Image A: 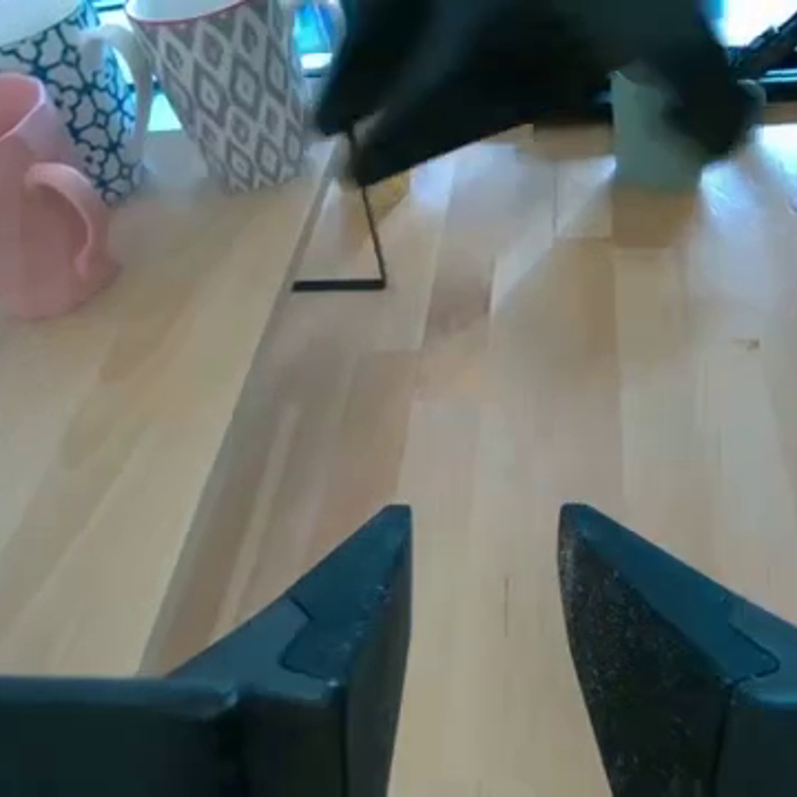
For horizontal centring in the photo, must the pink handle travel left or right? right
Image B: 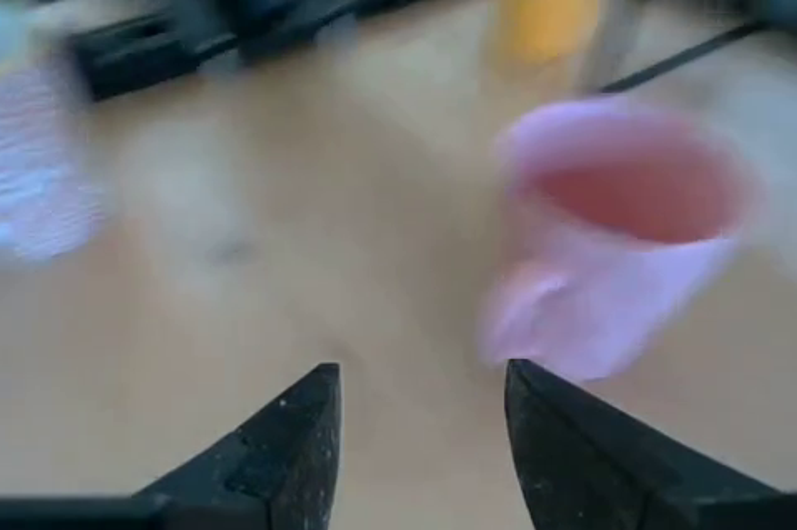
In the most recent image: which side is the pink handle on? right
